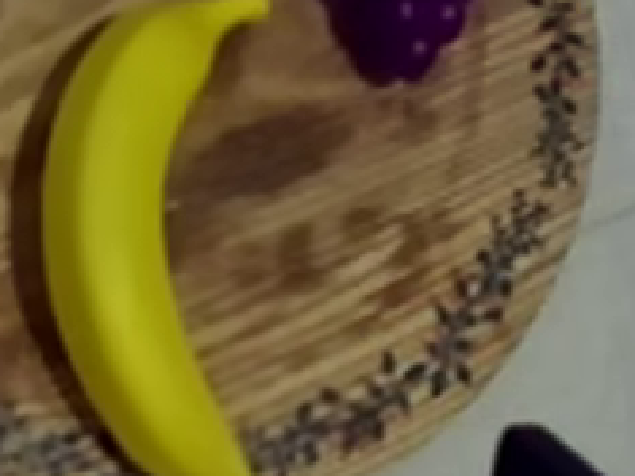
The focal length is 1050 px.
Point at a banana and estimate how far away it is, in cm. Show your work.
Position in the image: (144, 68)
Opposite edges: (144, 469), (159, 7)
Size in pixels = √((159 − 144)² + (469 − 7)²) = 462 px
Actual size ≈ 13.2 cm
Distance = focal length × actual size ÷ size in pixels = 1050 × 13.2 ÷ 462 = 30.0 cm
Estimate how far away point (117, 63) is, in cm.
28.6
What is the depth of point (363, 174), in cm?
35.1
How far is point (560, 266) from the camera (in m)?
0.369
